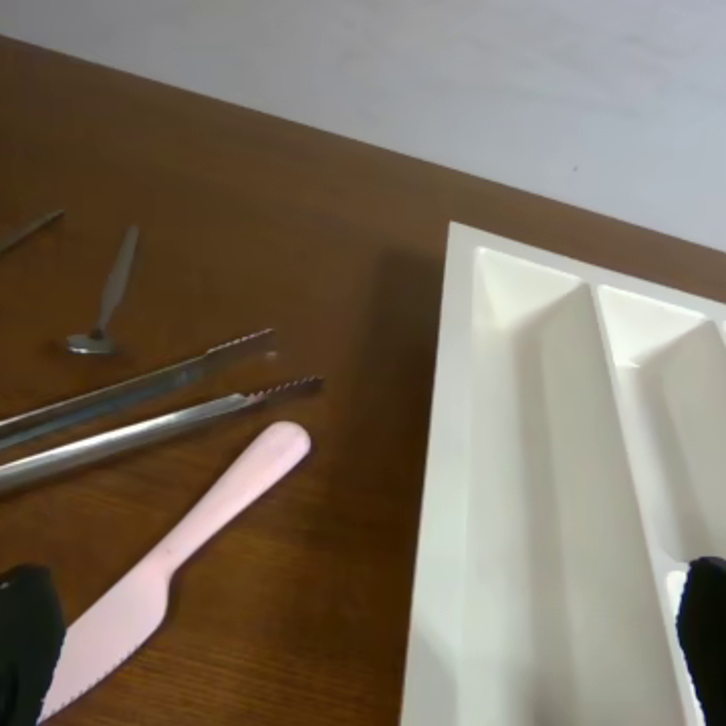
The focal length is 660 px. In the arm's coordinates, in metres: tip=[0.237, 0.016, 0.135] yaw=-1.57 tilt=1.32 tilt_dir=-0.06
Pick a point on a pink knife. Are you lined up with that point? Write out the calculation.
Pink knife: pixel (115, 626)
Going straight down, the gripper lands: below the picture
Error right in the picture ≈ -0.053 m
Error up in the picture ≈ 0.060 m
Picture right, in the arm's axes = (cos(yaw), sin(yaw)) = (cos(-1.57), sin(-1.57)) = (0.001, -1.000)
Picture up, in the arm's axes = (-sin(yaw), cos(yaw)) = (1.000, 0.001)
Move = error right * picture right + error up * picture up = -0.053 * (0.001, -1.000) + 0.060 * (1.000, 0.001) = (0.060, 0.053) m
New position = tip + move = (0.237, 0.016) + (0.060, 0.053) = (0.297, 0.069) m
Length of the move = sqrt(0.060^2 + 0.053^2) = 0.080 m
Lined up (within 0.02 m)? 0.080 >= 0.02, so no
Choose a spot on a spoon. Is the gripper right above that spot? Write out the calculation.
Spoon: pixel (93, 343)
Going straight down, the gripper lands: below the picture
Error right in the picture ≈ -0.105 m
Error up in the picture ≈ 0.199 m
Picture right, in the arm's axes = (cos(yaw), sin(yaw)) = (cos(-1.57), sin(-1.57)) = (0.001, -1.000)
Picture up, in the arm's axes = (-sin(yaw), cos(yaw)) = (1.000, 0.001)
Move = error right * picture right + error up * picture up = -0.105 * (0.001, -1.000) + 0.199 * (1.000, 0.001) = (0.199, 0.105) m
New position = tip + move = (0.237, 0.016) + (0.199, 0.105) = (0.436, 0.121) m
Length of the move = sqrt(0.199^2 + 0.105^2) = 0.225 m
Lined up (within 0.02 m)? 0.225 >= 0.02, so no
